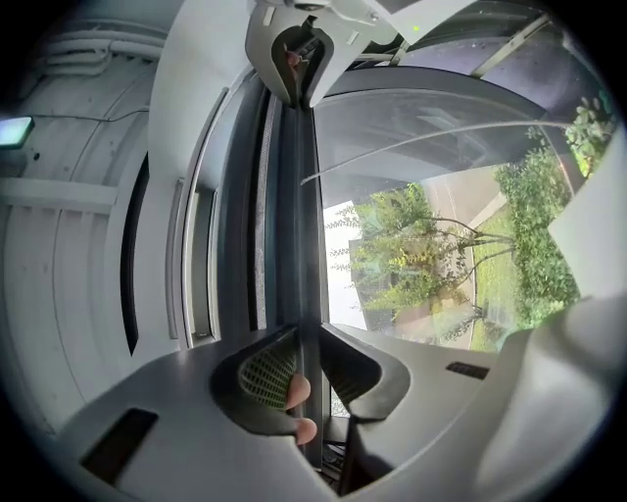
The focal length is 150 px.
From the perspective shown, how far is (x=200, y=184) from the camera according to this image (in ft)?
2.019

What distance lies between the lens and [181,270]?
0.186 metres

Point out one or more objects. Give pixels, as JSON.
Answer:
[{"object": "bar", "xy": [300, 234]}]

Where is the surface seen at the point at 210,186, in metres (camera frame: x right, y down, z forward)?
(-0.526, -0.332, 0.647)

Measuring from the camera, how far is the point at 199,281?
0.617m

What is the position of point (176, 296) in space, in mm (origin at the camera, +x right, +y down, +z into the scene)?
(-210, 72, 178)

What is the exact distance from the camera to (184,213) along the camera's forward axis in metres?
0.197

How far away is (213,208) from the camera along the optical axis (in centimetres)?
68.4

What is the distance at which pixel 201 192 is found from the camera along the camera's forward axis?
67.0 cm

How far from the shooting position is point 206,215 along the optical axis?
0.669m

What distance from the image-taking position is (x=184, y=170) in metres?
0.510

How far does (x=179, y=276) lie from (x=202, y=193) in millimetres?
717
